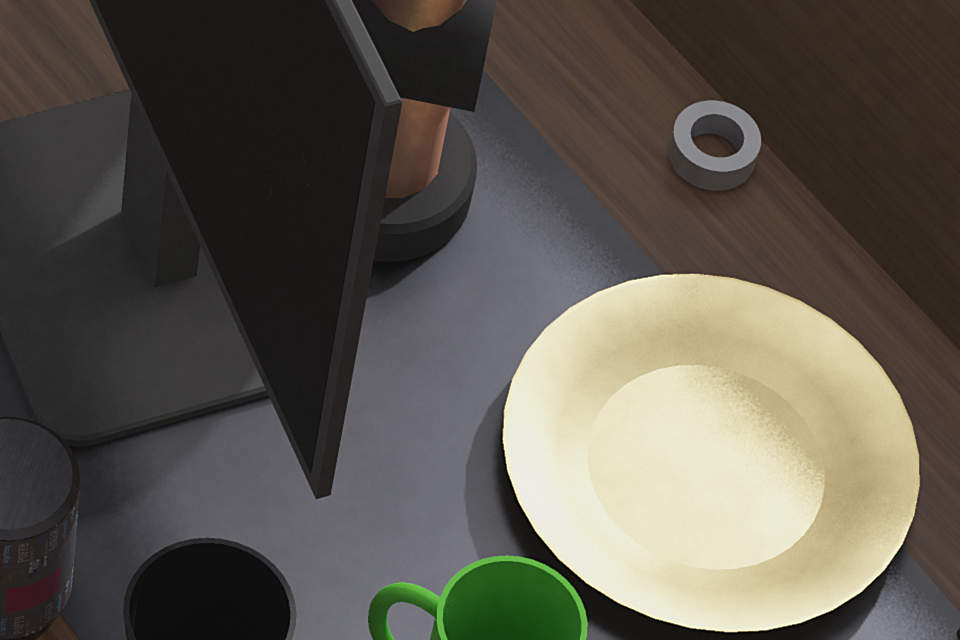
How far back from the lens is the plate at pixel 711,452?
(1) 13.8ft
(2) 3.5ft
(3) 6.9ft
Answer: (3)
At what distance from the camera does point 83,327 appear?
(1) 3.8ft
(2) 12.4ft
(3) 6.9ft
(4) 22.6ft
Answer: (3)
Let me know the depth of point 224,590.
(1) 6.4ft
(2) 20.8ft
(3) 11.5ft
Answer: (1)
